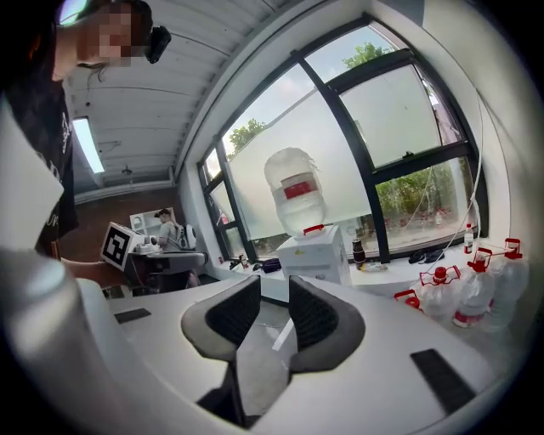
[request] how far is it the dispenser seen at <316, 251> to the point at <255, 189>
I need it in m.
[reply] 1.30 m
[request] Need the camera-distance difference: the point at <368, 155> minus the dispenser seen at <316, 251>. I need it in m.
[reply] 0.22 m
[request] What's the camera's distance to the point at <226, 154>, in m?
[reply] 1.95 m
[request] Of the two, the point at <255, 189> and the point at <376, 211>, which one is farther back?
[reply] the point at <255, 189>
